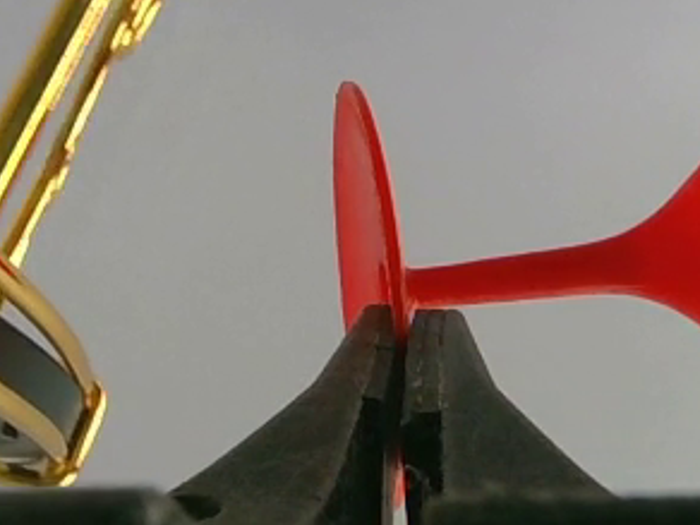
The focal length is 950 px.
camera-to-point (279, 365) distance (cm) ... 73.0
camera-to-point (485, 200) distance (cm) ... 79.5
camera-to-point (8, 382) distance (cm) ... 14.7
